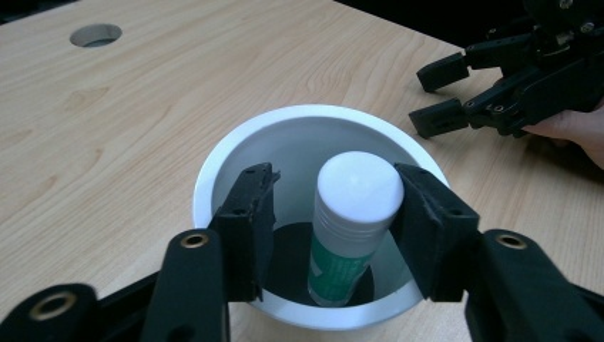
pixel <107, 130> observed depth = 263 mm.
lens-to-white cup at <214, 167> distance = 136 mm.
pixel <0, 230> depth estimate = 176 mm.
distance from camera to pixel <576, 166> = 309 mm.
